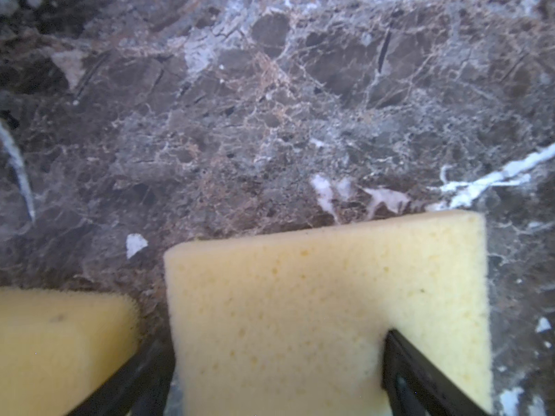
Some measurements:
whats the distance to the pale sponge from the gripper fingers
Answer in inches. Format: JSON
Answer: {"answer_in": 1.2}
